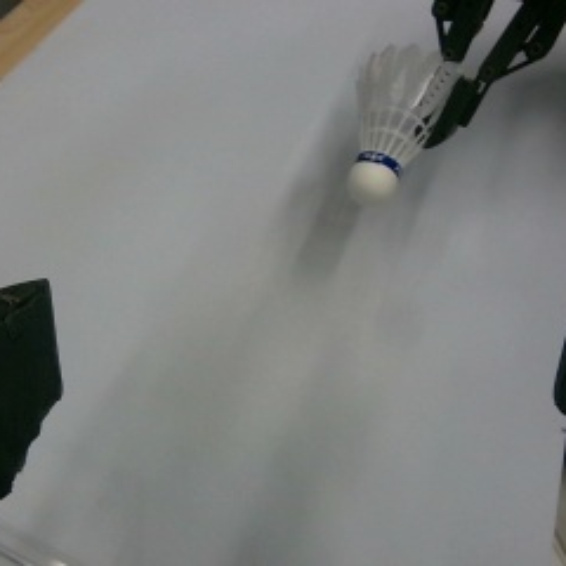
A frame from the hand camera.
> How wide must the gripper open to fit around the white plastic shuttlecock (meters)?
roughly 0.040 m
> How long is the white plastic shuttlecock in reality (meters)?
roughly 0.088 m
